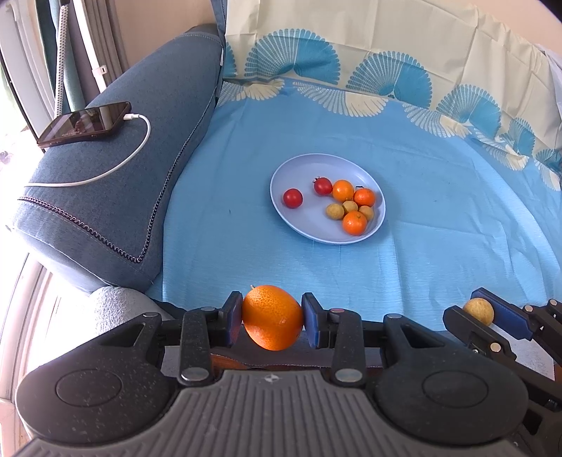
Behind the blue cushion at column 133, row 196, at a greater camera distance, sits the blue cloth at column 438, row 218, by 12 centimetres.
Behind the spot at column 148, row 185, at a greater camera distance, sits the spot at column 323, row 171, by 12 centimetres.
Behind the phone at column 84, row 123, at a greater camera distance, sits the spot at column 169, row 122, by 11 centimetres.
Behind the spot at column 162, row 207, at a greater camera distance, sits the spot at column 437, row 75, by 17 centimetres.
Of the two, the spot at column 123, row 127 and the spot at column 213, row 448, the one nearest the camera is the spot at column 213, row 448.
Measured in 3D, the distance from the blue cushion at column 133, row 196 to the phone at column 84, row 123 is 14 centimetres.
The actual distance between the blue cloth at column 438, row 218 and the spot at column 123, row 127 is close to 55 centimetres.
